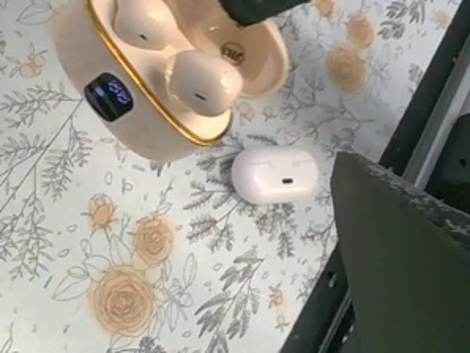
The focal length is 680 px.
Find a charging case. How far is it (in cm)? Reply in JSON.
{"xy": [115, 71], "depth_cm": 17.4}
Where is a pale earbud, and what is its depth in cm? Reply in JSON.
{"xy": [204, 79], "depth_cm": 16.5}
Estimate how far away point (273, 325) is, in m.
0.449
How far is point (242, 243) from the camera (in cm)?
45.8
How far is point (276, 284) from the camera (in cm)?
46.0
